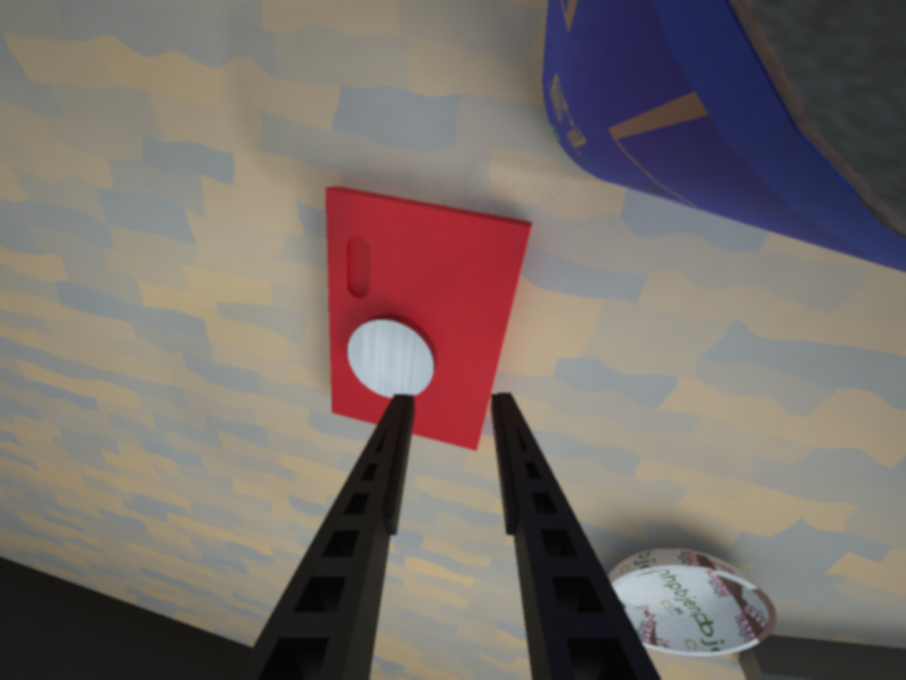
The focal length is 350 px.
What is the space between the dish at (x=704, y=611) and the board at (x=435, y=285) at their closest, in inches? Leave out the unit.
4.0

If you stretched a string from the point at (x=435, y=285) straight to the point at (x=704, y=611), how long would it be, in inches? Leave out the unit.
9.4

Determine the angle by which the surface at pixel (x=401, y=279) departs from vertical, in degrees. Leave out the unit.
90

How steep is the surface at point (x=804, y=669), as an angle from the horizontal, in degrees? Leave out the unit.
90

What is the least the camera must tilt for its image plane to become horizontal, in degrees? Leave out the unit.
29

